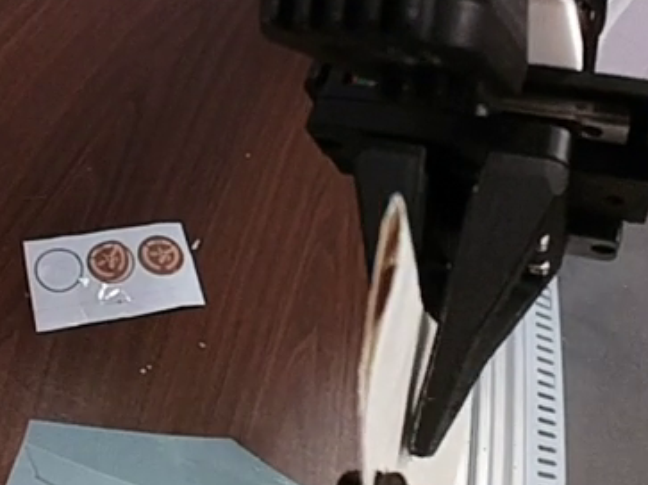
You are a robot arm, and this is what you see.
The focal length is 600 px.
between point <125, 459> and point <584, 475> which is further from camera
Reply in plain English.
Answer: Of point <125, 459> and point <584, 475>, the camera is farther from point <584, 475>.
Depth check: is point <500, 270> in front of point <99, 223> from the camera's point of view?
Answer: yes
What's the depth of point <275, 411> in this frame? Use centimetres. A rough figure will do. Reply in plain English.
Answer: The scene depth at point <275, 411> is 38 cm.
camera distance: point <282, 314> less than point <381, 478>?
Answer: no
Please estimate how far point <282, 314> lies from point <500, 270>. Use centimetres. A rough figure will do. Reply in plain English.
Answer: The vector from point <282, 314> to point <500, 270> has a length of 29 cm.
